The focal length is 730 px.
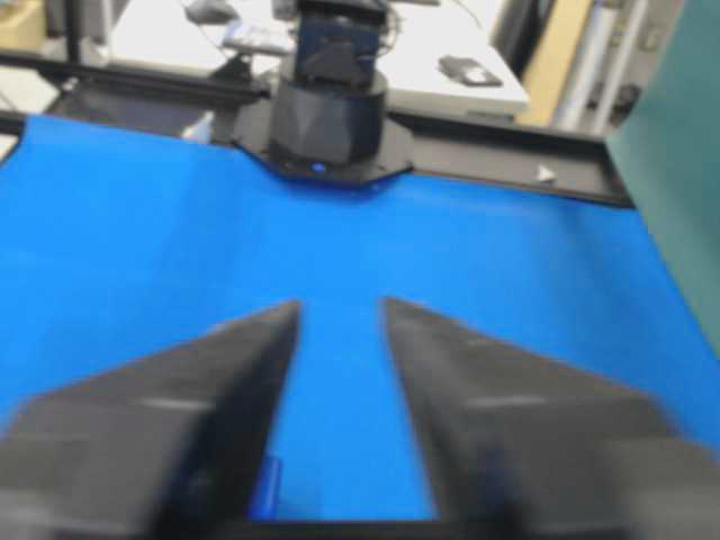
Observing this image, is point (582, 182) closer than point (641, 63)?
Yes

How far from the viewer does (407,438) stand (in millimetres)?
511

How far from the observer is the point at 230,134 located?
832 millimetres

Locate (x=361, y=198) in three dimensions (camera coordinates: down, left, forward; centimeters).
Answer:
(-8.4, -0.7, 76.1)

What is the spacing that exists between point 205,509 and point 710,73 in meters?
0.79

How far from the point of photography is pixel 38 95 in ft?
2.91

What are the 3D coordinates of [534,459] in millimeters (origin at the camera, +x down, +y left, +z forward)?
(19, -19, 78)

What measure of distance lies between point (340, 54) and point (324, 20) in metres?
0.04

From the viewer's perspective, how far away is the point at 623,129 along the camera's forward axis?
0.93m

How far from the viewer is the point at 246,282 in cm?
62.0

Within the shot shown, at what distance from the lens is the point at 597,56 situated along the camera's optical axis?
2.54m

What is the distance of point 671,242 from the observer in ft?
2.46

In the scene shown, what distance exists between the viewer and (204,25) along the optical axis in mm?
1176

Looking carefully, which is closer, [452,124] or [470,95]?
[452,124]

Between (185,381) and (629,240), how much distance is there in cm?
75.2

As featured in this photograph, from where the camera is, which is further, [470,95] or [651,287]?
[470,95]

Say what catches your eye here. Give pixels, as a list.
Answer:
- block (268, 485)

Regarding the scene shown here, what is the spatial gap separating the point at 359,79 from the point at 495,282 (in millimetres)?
260
